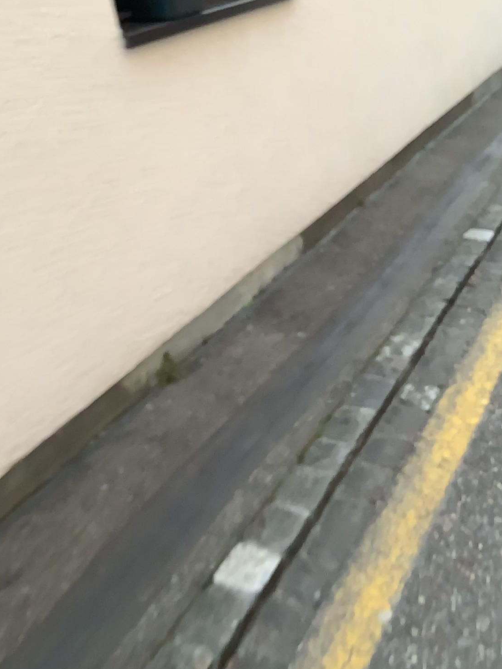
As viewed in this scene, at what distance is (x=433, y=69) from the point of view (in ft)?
16.3

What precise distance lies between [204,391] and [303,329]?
1.69 feet

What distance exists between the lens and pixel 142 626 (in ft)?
5.31

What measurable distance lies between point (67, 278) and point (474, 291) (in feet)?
5.67

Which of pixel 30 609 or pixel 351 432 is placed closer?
pixel 30 609

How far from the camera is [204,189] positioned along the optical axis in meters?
2.66

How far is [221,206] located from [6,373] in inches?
46.1

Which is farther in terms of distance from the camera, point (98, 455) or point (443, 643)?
point (98, 455)

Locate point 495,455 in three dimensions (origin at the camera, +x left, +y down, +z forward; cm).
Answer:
(-68, 34, 206)

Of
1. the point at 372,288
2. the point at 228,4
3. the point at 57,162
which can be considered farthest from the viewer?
the point at 372,288

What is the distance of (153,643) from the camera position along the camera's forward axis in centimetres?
158

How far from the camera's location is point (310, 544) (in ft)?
6.08

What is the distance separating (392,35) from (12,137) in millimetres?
3016

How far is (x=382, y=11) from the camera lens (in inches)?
158

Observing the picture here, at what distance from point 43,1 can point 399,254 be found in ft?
6.49

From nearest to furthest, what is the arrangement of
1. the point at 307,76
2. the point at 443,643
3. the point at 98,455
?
the point at 443,643
the point at 98,455
the point at 307,76

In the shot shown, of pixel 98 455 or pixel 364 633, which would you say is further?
pixel 98 455

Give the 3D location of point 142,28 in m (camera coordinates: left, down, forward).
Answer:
(0.34, -0.96, 2.29)

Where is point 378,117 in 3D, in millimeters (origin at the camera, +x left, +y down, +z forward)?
(-723, -1227, 4152)

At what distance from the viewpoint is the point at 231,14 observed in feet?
8.80

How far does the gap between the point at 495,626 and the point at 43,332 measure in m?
1.33

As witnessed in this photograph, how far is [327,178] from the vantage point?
3.63 m

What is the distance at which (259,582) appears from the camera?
172cm
